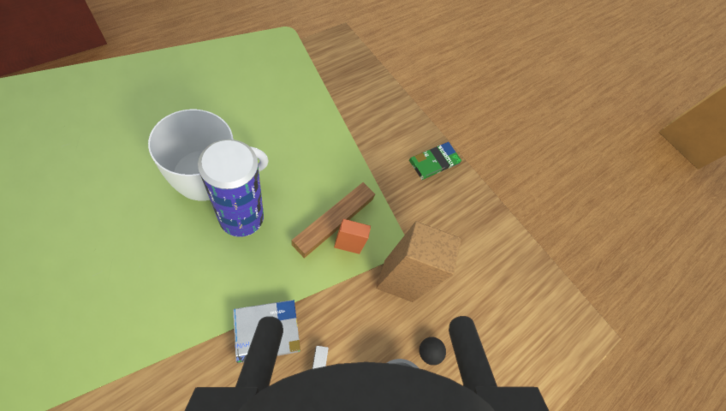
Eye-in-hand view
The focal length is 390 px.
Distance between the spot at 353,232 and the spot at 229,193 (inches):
5.5 inches
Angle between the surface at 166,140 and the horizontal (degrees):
87°
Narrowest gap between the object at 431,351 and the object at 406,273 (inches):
1.7 inches
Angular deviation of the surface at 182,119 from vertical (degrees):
1°
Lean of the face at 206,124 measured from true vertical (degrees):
2°
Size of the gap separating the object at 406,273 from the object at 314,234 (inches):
2.7 inches
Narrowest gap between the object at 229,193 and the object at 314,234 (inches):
1.7 inches
